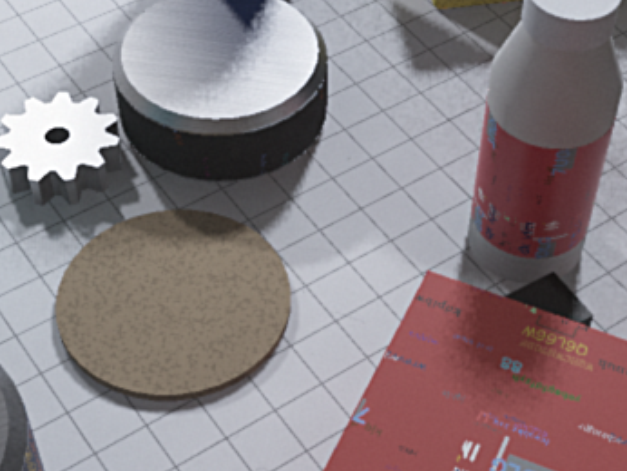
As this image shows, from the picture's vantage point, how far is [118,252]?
496 mm

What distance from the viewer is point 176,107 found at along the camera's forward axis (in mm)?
501

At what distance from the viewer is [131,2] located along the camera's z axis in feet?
1.951

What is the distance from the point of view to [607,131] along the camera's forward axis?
1.449 ft

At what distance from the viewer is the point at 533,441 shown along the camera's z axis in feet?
1.271

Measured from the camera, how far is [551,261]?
0.483 m
